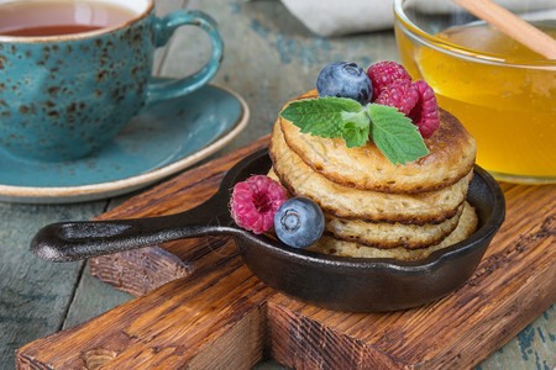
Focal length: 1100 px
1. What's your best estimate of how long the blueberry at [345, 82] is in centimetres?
1.7 cm
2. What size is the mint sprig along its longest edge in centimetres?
4.6 cm
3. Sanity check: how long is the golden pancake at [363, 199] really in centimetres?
5.9 cm
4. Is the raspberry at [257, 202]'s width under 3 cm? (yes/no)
yes
